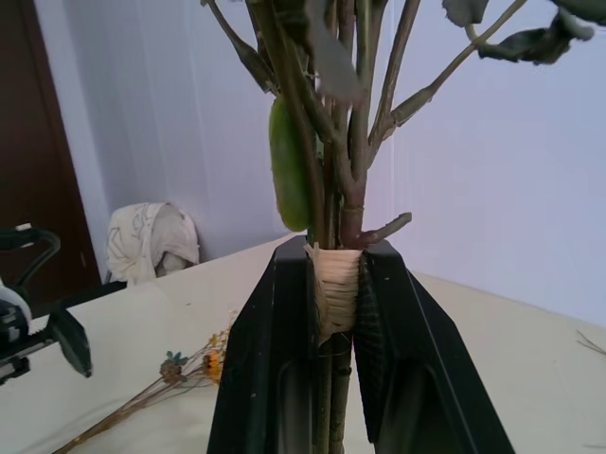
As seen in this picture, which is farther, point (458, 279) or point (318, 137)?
point (458, 279)

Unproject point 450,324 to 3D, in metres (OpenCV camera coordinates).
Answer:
(0.027, 0.017, 0.065)

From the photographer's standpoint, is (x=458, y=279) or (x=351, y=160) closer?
(x=351, y=160)

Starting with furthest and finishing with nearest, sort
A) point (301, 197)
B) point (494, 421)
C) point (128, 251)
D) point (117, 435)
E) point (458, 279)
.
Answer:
point (128, 251) → point (458, 279) → point (117, 435) → point (301, 197) → point (494, 421)

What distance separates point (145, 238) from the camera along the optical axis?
1.064m

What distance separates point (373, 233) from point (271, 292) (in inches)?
1.06

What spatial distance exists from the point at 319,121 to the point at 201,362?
1.521 feet

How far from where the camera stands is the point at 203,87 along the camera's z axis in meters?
0.927

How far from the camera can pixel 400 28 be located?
0.083 meters

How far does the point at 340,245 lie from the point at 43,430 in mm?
475

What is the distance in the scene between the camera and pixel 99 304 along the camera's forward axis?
66.9 cm

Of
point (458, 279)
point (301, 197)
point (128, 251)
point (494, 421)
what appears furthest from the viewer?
point (128, 251)

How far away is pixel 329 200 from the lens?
0.077 metres

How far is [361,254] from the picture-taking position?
3.07 inches

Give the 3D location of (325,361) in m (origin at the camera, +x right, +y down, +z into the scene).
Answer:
(0.006, 0.030, 0.082)

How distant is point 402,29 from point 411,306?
61 mm

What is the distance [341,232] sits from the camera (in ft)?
0.258

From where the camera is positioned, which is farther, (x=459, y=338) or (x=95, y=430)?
(x=95, y=430)

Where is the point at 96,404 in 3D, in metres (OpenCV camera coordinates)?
(-0.232, 0.204, 0.425)

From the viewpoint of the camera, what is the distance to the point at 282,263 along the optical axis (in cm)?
7.7

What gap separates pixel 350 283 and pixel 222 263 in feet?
2.482

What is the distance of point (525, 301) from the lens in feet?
1.949

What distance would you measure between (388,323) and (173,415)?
16.81 inches
